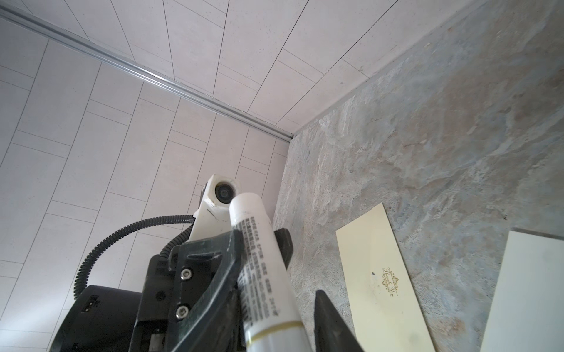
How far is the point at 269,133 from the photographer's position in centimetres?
81.4

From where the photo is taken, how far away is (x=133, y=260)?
642 millimetres

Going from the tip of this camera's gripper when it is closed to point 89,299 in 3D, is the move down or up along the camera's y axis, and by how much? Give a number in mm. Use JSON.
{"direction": "down", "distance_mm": 35}

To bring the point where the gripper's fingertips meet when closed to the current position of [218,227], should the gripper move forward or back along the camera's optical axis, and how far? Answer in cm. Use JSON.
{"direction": "forward", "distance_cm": 10.3}

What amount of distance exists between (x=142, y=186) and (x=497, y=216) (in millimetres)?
810

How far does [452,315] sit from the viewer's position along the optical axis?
8.22 inches

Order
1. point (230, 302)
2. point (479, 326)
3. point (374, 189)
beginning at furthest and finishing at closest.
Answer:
1. point (374, 189)
2. point (479, 326)
3. point (230, 302)

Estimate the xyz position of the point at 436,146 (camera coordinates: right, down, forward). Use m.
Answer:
(0.226, -0.056, 0.272)

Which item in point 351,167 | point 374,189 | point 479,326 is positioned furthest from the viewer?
point 351,167

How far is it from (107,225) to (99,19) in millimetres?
540

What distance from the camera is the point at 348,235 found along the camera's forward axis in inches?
14.58

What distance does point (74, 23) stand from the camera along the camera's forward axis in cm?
55.5

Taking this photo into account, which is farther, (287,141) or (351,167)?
(287,141)

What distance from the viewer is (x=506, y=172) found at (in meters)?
0.202

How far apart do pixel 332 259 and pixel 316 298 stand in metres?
0.336

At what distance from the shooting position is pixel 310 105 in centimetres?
62.6

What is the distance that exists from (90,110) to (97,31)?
0.212 metres

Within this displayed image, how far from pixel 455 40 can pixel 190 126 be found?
71.4 centimetres

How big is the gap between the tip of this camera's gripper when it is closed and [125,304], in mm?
162

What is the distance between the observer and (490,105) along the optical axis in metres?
0.230

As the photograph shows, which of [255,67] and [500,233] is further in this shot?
[255,67]

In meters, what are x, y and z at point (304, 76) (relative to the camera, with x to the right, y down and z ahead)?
(0.085, -0.281, 0.524)

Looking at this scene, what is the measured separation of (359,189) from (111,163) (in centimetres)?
73.9

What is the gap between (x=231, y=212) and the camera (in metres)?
0.128

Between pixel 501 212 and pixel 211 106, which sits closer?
pixel 501 212

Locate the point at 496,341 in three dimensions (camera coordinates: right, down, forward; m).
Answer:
(0.202, 0.126, 0.177)

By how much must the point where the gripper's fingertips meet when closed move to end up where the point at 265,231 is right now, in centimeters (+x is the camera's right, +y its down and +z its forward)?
(-0.2, -2.9, 1.3)
